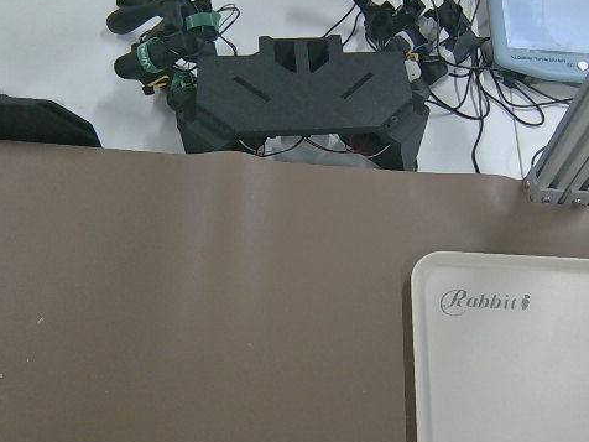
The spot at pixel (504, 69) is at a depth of eight hundred thirty-eight millimetres.
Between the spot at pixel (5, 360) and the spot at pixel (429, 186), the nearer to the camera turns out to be the spot at pixel (5, 360).
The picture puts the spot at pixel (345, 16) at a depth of nine hundred sixteen millimetres.
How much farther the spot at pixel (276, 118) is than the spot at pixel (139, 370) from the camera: one hundred twenty-six millimetres.
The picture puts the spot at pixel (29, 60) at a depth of eight hundred sixty-one millimetres.
